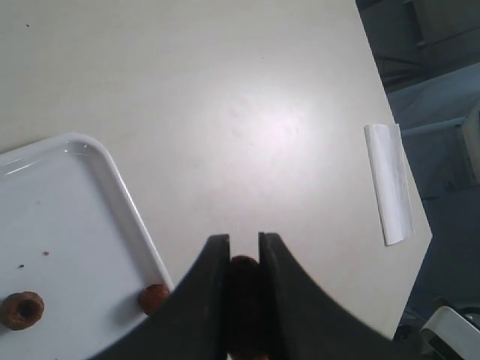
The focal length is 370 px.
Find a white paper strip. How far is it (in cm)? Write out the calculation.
Position in the image: (390, 184)
Opposite edges: (381, 125), (401, 240)
Size in the image = √((401 − 381)² + (240 − 125)²) = 117 px
Actual size ≈ 23.9 cm
Distance from the camera = focal length × actual size / size in the image = 370 × 23.9 / 117 = 75.6 cm
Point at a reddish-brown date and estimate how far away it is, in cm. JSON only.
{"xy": [244, 267], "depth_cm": 11.3}
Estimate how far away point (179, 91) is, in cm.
39.6
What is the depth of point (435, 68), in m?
2.273
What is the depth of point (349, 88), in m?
0.721
